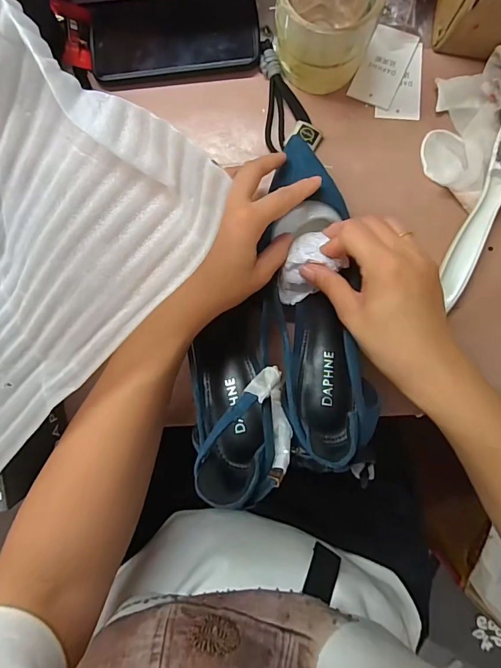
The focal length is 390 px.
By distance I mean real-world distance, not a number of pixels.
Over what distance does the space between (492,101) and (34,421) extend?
1.485 ft

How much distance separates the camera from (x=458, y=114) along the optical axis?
340mm

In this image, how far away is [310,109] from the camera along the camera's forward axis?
344 millimetres

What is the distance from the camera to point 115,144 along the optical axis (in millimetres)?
183

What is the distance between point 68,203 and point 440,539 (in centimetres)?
74.1

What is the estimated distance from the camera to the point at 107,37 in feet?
1.10

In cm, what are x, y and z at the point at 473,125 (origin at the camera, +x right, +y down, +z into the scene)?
(20.8, -19.9, 33.7)

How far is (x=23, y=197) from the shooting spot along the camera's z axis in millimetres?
232

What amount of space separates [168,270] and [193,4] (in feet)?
1.02

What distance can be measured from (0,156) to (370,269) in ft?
0.79

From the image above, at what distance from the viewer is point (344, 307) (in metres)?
0.28

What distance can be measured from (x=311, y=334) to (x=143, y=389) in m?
0.13

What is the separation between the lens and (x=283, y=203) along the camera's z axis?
10.74 inches

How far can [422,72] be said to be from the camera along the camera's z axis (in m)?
0.34

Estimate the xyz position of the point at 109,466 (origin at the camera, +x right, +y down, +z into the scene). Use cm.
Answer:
(-9.2, 7.8, 27.6)

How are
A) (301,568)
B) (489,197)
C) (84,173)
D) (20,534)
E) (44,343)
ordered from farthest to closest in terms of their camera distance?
(301,568), (489,197), (20,534), (44,343), (84,173)

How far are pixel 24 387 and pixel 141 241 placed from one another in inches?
5.17

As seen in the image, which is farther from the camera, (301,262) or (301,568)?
(301,568)

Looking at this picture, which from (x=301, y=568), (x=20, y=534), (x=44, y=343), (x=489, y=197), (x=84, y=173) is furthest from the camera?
(x=301, y=568)

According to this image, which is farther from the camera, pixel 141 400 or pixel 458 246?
pixel 458 246

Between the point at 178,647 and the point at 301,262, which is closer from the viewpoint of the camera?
the point at 178,647

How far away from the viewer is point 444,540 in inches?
27.73

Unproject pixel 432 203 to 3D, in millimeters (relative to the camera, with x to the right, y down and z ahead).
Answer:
(167, -125, 346)
